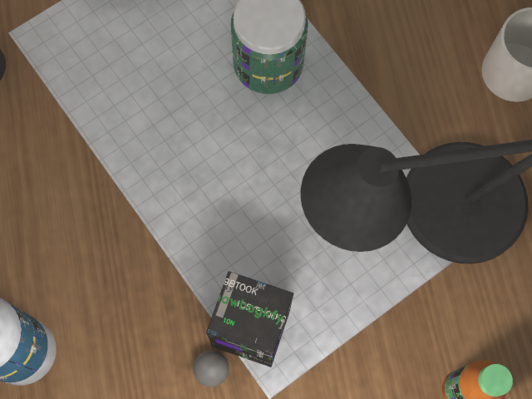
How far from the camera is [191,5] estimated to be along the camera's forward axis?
3.589 ft

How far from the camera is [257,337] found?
2.780 feet

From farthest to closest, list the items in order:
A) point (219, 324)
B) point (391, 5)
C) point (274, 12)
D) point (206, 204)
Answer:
point (391, 5)
point (206, 204)
point (274, 12)
point (219, 324)

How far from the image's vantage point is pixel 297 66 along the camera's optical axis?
101.5cm

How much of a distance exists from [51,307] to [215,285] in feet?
0.625

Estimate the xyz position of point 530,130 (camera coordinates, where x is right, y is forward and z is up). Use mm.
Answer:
(327, 1049, 85)

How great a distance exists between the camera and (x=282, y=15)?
955mm

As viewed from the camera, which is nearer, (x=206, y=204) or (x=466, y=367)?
(x=466, y=367)

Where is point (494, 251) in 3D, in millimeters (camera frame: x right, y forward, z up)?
(265, 986, -60)

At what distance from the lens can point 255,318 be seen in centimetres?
85.3

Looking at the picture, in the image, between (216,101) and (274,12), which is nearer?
(274,12)

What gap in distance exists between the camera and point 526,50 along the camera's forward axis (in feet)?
3.529

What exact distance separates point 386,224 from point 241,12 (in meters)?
0.300

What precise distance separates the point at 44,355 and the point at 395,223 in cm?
40.3

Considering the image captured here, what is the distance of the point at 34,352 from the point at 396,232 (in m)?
0.393

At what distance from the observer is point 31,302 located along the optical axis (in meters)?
0.983

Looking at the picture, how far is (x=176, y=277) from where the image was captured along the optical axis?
3.258ft
